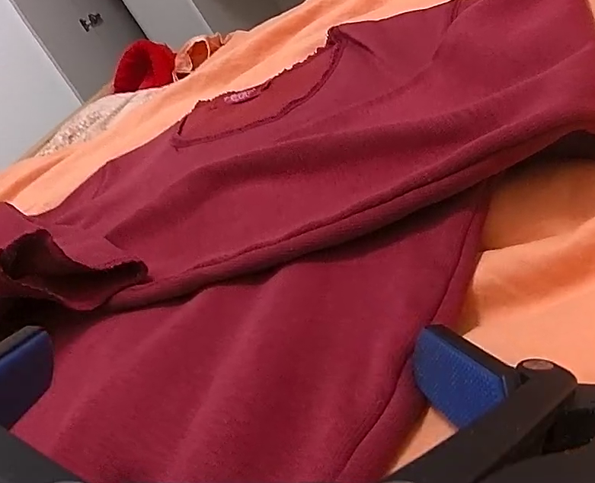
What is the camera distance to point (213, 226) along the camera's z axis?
28.7cm

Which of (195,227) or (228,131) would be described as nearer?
(195,227)

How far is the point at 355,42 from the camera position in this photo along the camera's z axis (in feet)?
1.310

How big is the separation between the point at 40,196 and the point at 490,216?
1.891ft

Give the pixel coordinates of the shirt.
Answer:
(380, 125)

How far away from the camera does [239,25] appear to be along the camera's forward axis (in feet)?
7.055

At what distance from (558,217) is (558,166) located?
2.8cm

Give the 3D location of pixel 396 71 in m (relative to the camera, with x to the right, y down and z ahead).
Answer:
(0.061, -0.102, 0.328)

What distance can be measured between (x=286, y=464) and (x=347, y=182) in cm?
13.3

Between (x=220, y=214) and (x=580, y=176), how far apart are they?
0.589ft

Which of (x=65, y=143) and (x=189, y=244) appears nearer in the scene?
(x=189, y=244)

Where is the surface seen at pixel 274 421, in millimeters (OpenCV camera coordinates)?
(-6, 54, 163)

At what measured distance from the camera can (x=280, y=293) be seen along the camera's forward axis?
0.209 meters

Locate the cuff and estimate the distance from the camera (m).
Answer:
(68,270), 0.273 m

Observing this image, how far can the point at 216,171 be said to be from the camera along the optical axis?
0.319m

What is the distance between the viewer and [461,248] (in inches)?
7.36

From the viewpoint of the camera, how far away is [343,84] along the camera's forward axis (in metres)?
0.361

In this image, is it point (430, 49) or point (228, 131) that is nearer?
point (430, 49)

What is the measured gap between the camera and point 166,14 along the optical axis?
202.3cm
